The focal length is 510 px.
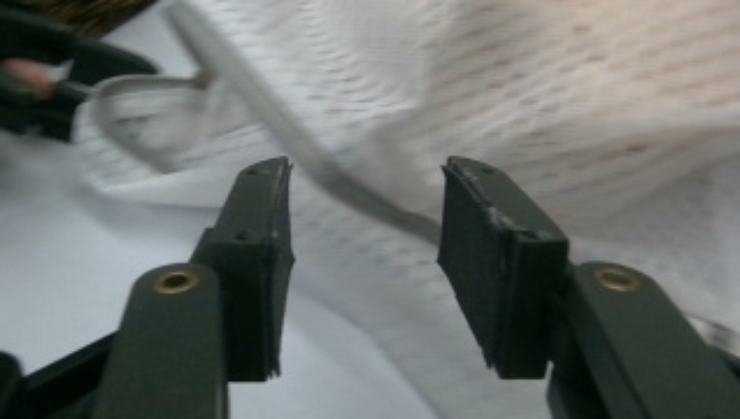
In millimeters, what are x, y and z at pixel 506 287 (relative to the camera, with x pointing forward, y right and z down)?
(77, 20, 11)

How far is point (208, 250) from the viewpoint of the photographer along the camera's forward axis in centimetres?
7.3

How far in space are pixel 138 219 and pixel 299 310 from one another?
0.083 metres

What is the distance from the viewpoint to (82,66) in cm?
22.0

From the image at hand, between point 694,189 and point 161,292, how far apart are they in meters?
0.174

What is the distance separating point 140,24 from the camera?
29.8cm

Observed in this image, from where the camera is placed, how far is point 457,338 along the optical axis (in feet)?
0.510

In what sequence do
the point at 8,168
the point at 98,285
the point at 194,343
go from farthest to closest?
the point at 8,168, the point at 98,285, the point at 194,343

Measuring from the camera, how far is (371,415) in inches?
5.73

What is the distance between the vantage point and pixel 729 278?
16.4cm

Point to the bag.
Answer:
(566, 45)

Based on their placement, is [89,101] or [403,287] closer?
[403,287]

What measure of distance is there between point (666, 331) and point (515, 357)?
0.90 inches

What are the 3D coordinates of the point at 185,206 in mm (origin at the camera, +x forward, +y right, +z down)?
(198, -74, -1)

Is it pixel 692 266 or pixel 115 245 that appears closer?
pixel 692 266

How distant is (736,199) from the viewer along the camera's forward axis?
0.583ft

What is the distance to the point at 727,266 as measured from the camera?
0.546ft

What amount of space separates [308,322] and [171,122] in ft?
0.341
